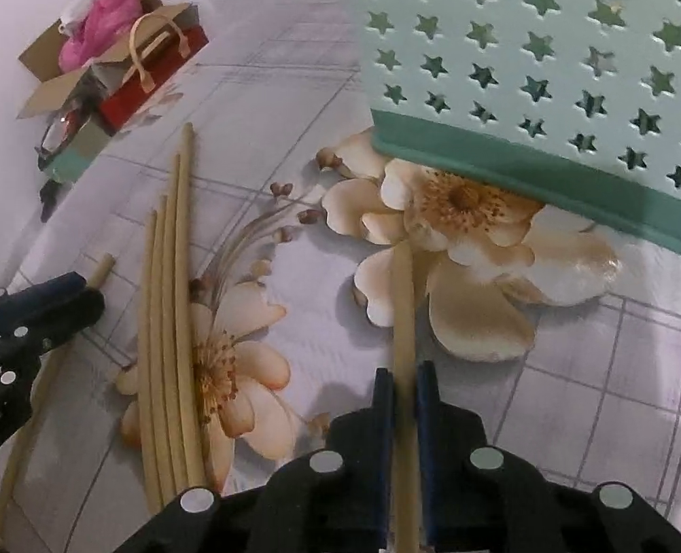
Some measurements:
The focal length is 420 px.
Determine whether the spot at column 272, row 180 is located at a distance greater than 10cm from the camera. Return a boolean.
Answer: True
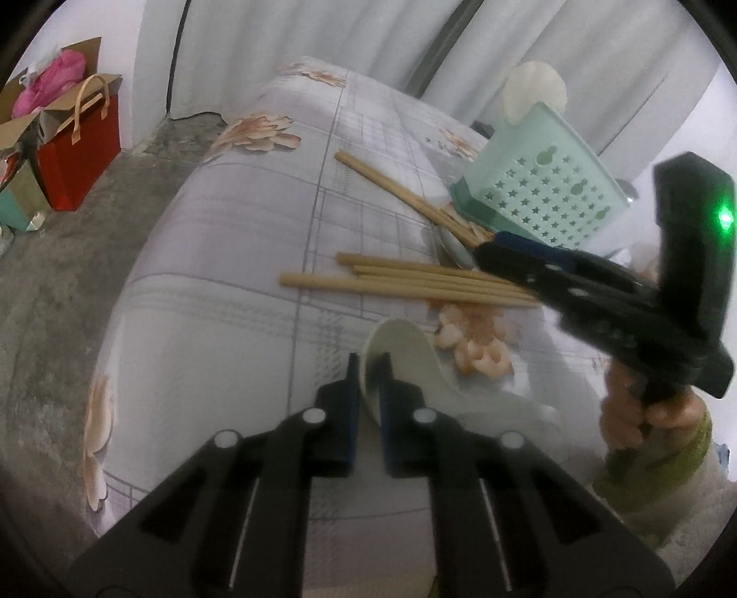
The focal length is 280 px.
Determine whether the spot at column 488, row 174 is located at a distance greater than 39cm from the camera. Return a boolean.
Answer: False
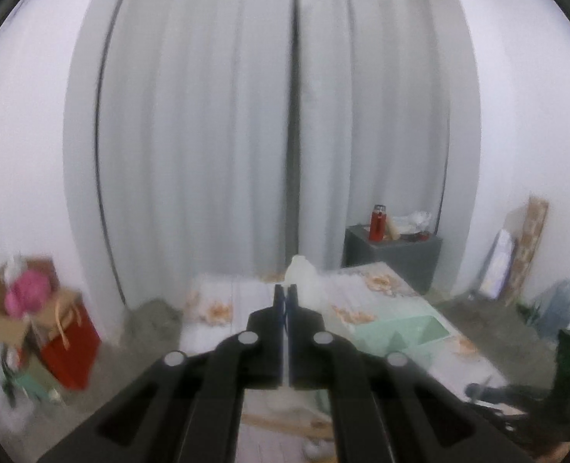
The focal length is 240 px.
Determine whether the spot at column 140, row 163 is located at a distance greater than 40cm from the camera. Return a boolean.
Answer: True
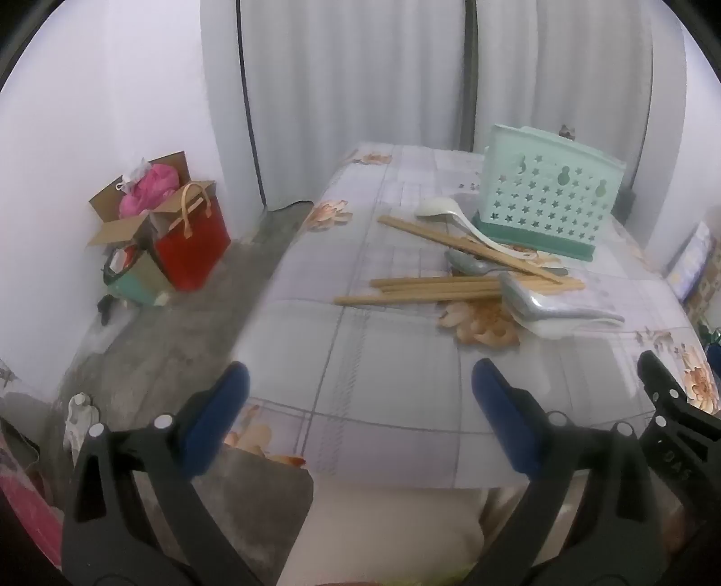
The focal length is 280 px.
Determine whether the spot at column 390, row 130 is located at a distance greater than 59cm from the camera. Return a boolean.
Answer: True
